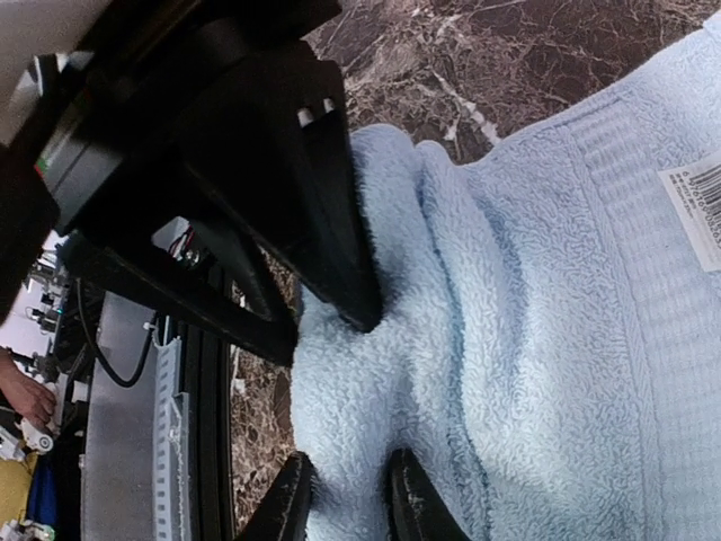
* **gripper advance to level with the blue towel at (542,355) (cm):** 0.7
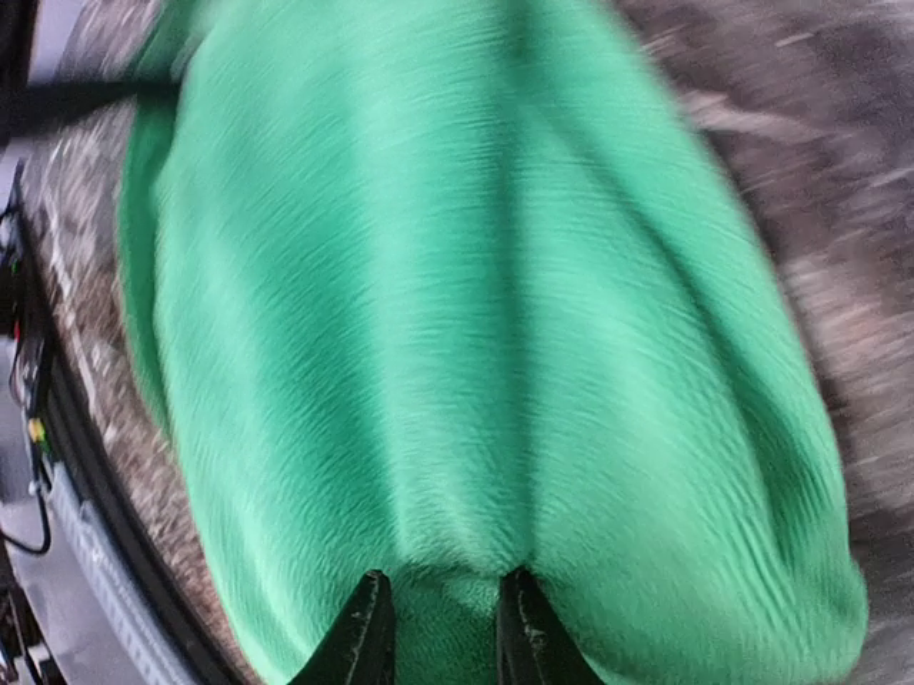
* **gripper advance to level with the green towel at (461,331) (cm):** 1.7
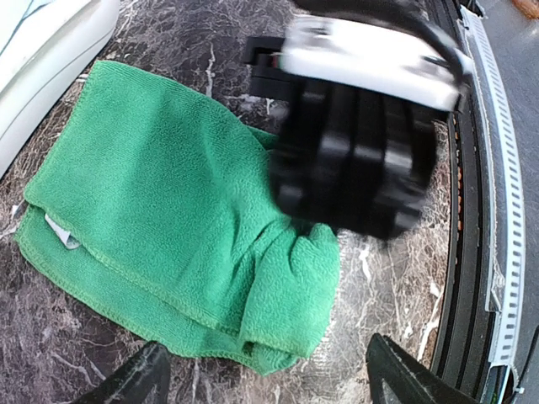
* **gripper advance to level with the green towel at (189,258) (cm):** 7.5
